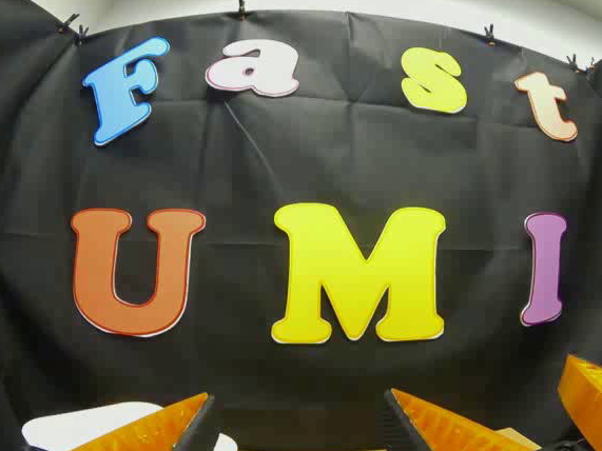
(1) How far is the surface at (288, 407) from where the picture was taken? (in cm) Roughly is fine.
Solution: Close to 59 cm.
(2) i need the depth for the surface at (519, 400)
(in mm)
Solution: Approximately 597 mm.
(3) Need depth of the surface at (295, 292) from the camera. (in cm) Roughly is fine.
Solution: 63 cm.
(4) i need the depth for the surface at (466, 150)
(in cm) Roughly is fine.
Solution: 72 cm or so.
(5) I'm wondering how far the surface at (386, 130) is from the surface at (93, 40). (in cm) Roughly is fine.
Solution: Roughly 94 cm.
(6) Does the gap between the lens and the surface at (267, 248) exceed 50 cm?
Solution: Yes
